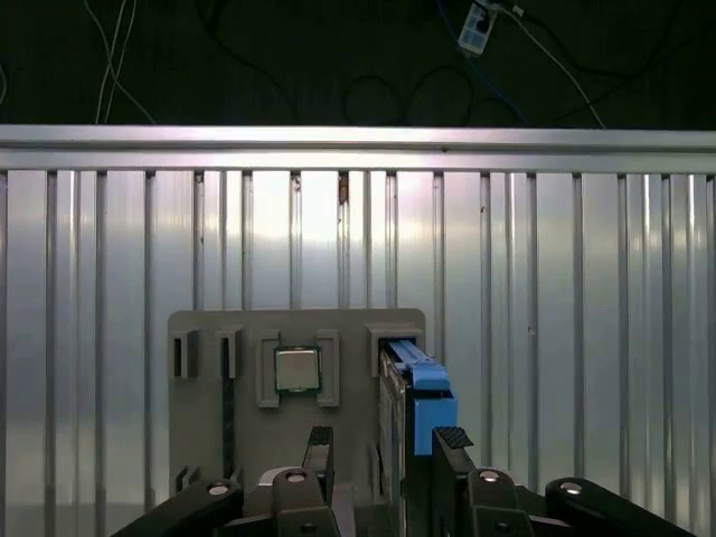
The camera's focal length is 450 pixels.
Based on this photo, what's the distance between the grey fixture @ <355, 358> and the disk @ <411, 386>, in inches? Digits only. 5.8
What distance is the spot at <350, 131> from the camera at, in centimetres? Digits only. 37.0
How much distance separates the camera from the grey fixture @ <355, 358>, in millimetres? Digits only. 358
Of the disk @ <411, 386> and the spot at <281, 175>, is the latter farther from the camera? Yep.
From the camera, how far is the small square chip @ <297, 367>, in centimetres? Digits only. 34.4
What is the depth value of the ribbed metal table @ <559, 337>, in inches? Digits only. 14.7
